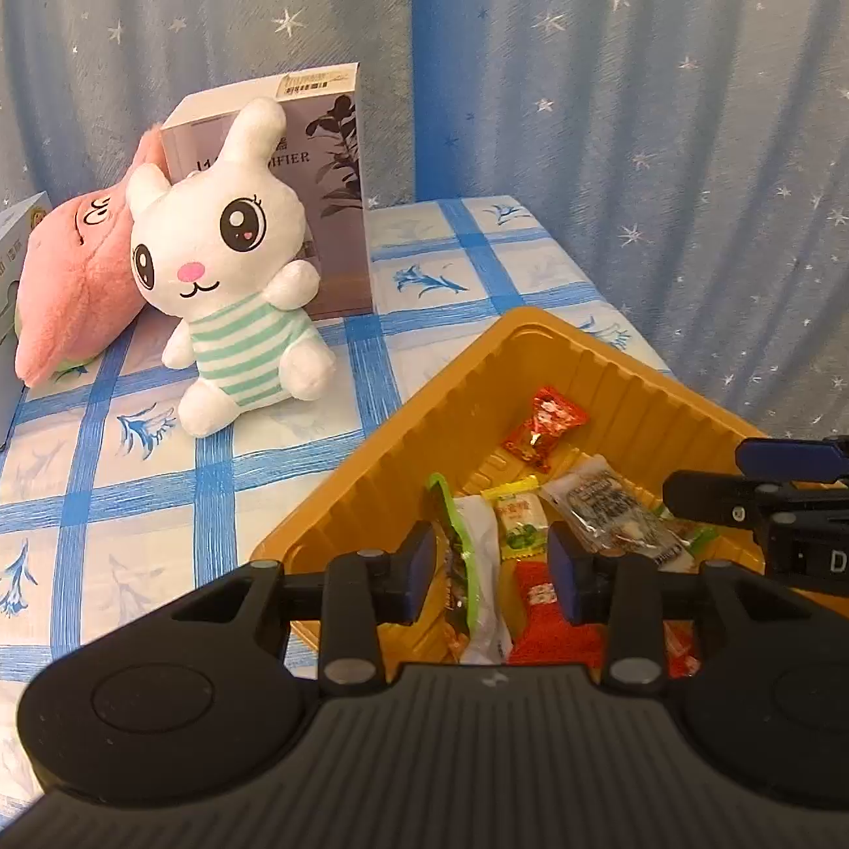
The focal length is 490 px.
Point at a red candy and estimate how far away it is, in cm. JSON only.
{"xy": [546, 425], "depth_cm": 28.0}
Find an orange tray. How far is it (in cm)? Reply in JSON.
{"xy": [402, 458], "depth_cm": 22.7}
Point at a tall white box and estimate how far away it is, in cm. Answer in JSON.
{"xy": [324, 170], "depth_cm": 27.9}
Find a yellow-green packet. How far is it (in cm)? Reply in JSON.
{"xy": [520, 523], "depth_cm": 25.4}
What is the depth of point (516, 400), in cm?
29.7
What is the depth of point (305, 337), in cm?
27.3
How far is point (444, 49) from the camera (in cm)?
41.3
